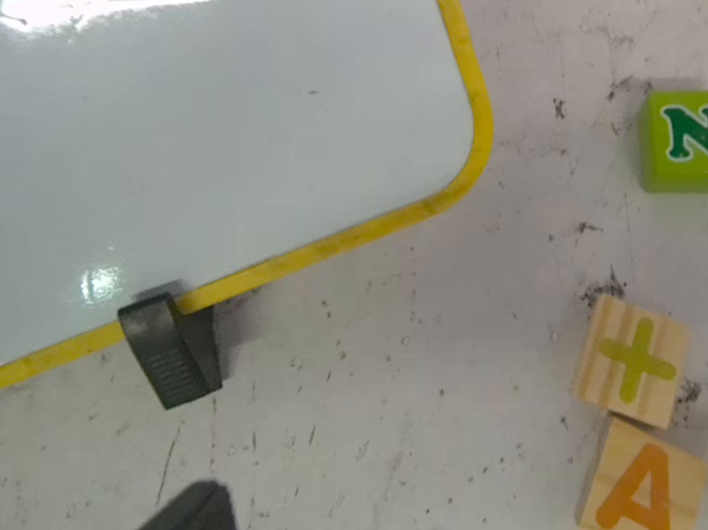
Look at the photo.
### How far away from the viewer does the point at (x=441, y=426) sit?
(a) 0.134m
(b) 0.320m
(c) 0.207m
(c)

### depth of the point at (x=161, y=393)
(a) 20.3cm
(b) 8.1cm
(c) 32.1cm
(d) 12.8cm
(a)

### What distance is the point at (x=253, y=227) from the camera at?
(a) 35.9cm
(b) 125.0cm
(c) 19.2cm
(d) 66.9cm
(c)

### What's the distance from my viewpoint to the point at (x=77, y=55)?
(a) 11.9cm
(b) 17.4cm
(b)

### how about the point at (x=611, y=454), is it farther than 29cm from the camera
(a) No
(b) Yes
(a)

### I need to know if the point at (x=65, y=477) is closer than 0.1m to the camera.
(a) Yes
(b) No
(b)

